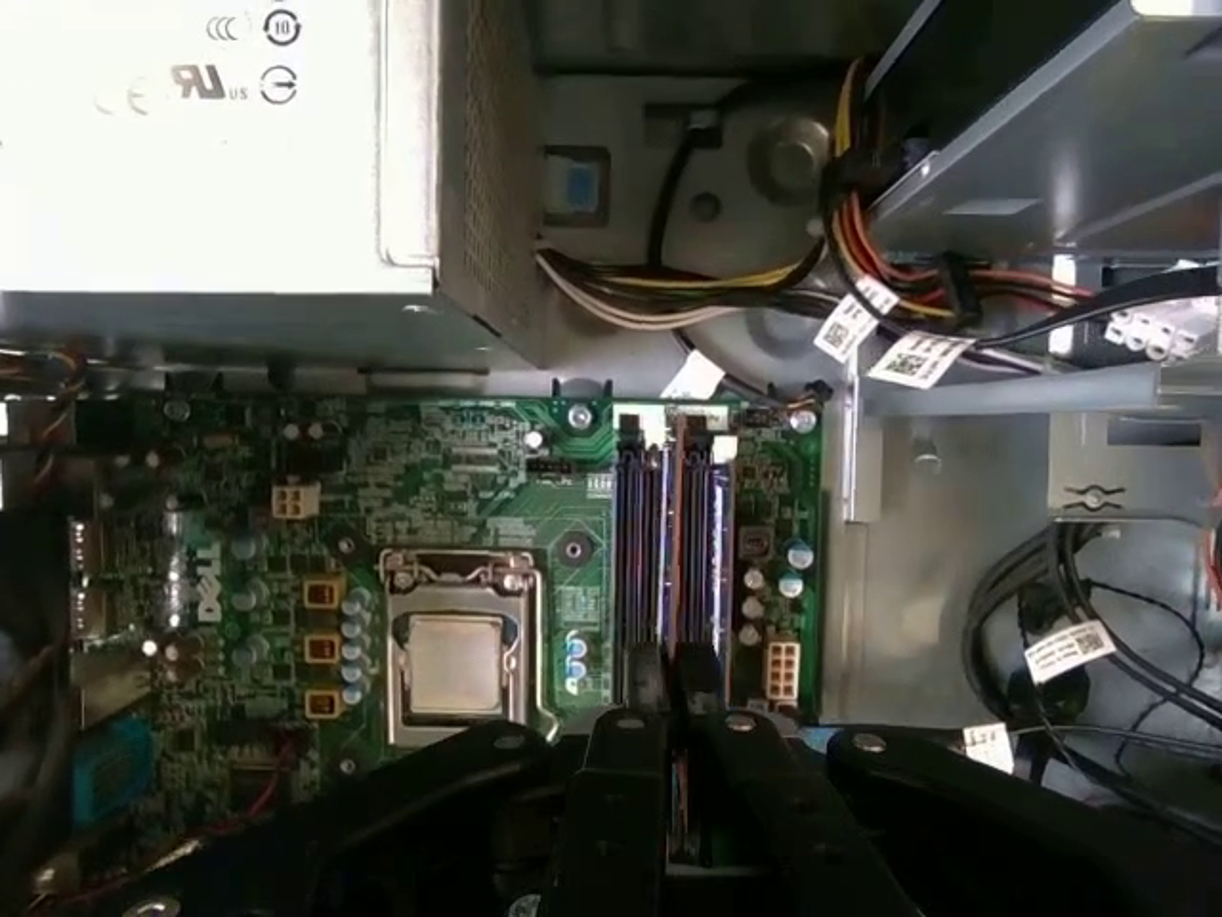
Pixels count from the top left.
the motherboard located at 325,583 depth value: 24 centimeters
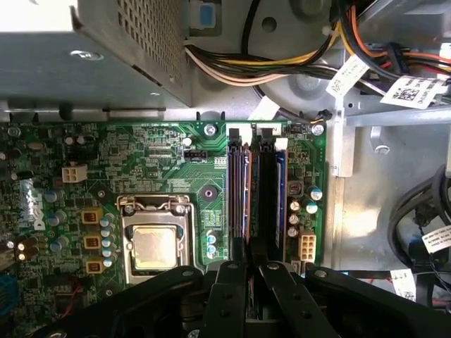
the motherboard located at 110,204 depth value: 20 centimeters
